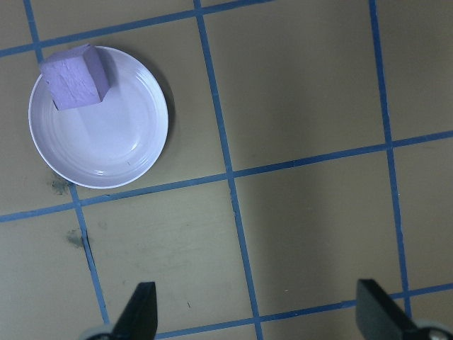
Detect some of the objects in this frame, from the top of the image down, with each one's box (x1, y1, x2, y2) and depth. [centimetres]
- purple block: [40, 44, 110, 110]; 41.0 cm
- white plate: [28, 47, 168, 188]; 49.0 cm

